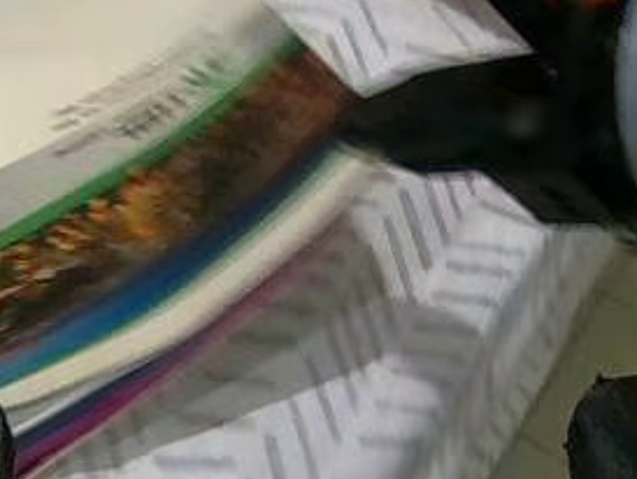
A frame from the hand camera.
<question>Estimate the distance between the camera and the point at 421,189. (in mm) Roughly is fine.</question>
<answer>467 mm</answer>
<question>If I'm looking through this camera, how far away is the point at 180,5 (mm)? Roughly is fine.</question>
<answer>478 mm</answer>
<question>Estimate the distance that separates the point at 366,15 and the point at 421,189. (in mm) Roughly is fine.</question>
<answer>118 mm</answer>
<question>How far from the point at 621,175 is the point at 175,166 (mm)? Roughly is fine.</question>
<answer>209 mm</answer>
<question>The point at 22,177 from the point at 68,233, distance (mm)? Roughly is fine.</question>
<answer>39 mm</answer>
